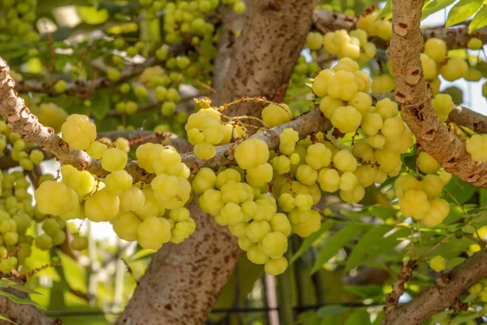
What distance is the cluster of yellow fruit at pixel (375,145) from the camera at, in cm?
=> Somewhere near 66.3 cm.
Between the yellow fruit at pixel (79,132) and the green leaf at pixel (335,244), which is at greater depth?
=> The green leaf sits farther back.
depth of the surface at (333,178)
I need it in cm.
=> It's 65.2 cm away.
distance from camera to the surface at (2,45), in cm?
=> Estimated at 104.1 cm.
